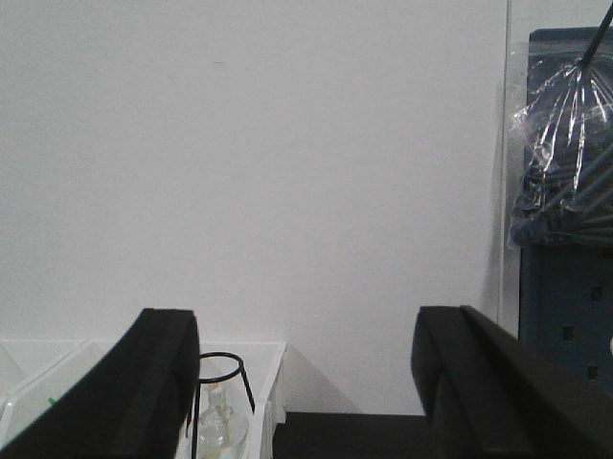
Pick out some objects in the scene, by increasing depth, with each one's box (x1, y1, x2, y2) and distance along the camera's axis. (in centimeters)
1. white plastic bin: [0, 341, 103, 448]; 58.3 cm
2. clear plastic bag: [510, 37, 613, 247]; 59.1 cm
3. clear plastic bottle: [197, 384, 248, 459]; 60.3 cm
4. dark blue perforated panel: [520, 29, 613, 391]; 64.7 cm
5. white plastic bin: [175, 341, 285, 459]; 71.3 cm

